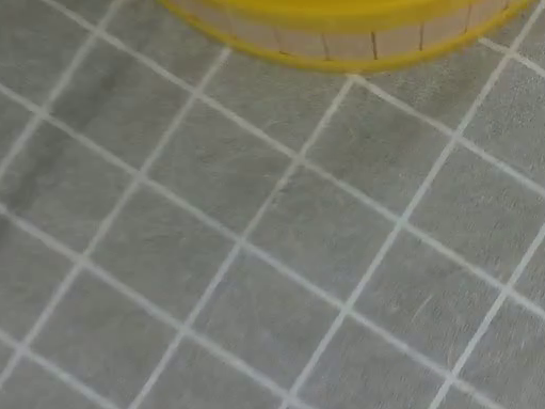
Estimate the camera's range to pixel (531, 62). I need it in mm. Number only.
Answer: 386
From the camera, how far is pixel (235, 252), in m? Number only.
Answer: 0.390
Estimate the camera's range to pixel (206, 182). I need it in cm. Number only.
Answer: 39.7
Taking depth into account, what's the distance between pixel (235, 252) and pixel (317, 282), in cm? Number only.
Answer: 3.5
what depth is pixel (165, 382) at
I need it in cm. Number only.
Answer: 38.6
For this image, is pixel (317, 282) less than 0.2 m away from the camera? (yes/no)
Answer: no
